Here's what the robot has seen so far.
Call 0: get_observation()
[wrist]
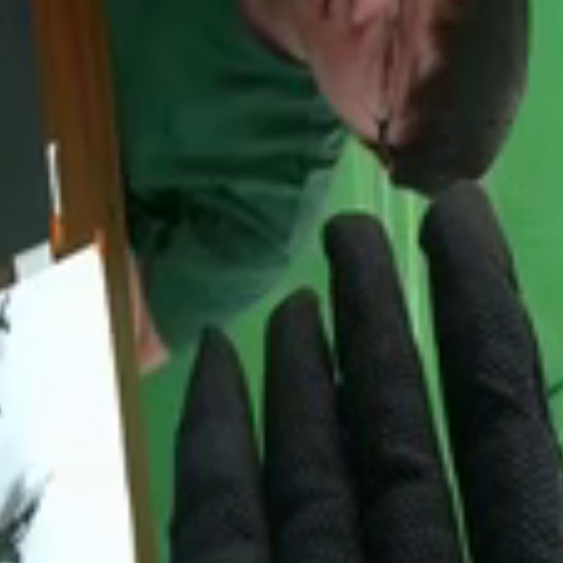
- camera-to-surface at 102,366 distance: 40.8 centimetres
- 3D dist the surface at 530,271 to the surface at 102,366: 109.5 centimetres
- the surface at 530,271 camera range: 124.7 centimetres
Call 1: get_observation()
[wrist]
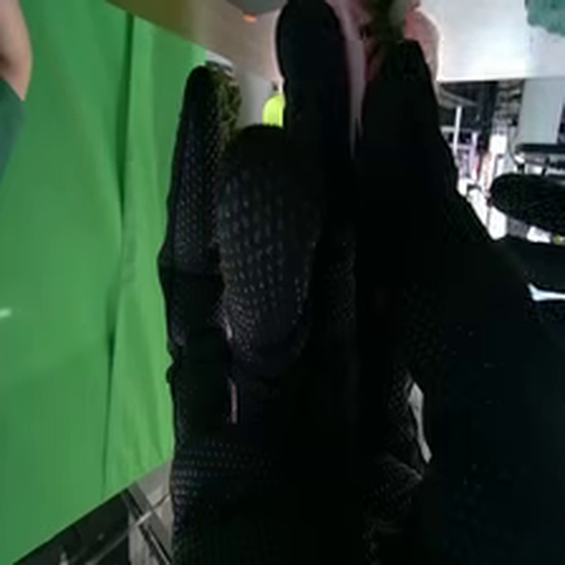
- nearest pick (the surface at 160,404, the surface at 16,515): The surface at 16,515
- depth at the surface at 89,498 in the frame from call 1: 114.8 centimetres
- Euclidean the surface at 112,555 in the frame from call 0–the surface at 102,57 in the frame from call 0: 20.7 centimetres
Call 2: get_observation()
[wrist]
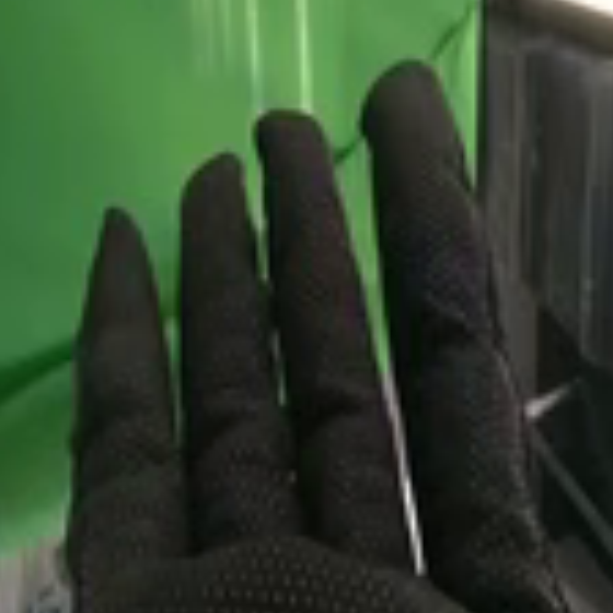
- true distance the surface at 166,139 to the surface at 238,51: 18.5 centimetres
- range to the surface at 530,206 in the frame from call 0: 122.9 centimetres
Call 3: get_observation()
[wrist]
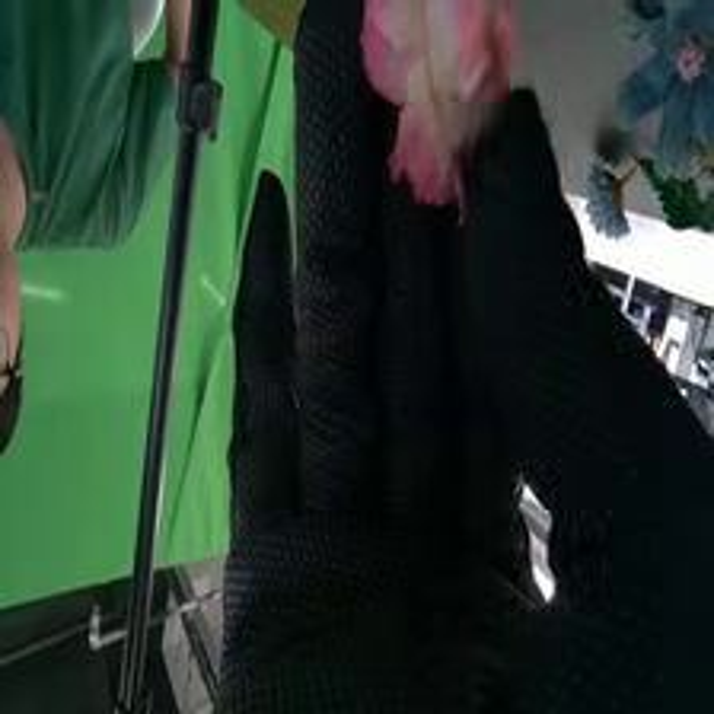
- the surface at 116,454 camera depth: 103.7 centimetres
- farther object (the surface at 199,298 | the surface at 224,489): The surface at 224,489
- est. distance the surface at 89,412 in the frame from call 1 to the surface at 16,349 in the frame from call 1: 29.4 centimetres
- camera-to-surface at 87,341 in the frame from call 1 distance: 106.2 centimetres
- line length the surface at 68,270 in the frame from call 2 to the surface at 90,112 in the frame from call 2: 21.2 centimetres
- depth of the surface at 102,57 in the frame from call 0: 45.3 centimetres
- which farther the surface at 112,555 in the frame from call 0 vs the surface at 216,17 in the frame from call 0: The surface at 216,17 in the frame from call 0
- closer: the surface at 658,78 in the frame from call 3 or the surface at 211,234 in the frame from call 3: The surface at 658,78 in the frame from call 3
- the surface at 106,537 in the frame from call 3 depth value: 106.7 centimetres
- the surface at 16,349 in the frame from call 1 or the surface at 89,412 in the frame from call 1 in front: The surface at 16,349 in the frame from call 1
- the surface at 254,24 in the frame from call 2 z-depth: 128.0 centimetres
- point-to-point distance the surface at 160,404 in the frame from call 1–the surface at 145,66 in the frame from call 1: 85.3 centimetres
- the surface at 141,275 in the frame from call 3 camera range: 99.5 centimetres
